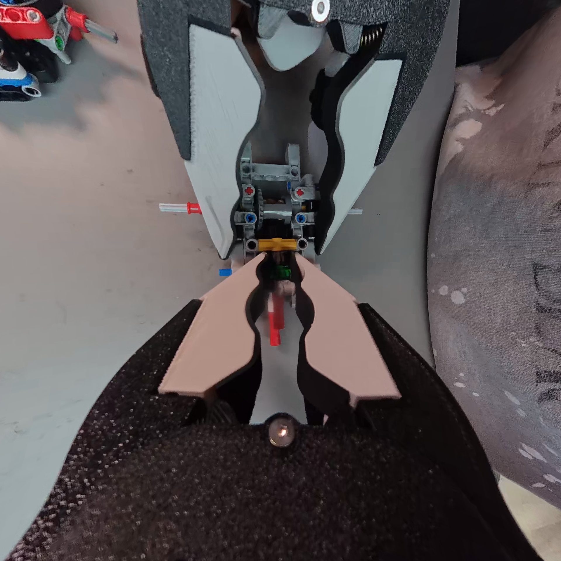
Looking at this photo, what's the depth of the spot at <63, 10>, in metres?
0.122 m
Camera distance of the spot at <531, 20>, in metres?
0.219 m
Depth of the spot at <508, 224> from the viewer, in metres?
0.135 m
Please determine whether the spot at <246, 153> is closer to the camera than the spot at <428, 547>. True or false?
false
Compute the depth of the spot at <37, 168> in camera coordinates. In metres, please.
0.139 m
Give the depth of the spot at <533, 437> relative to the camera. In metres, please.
0.154 m
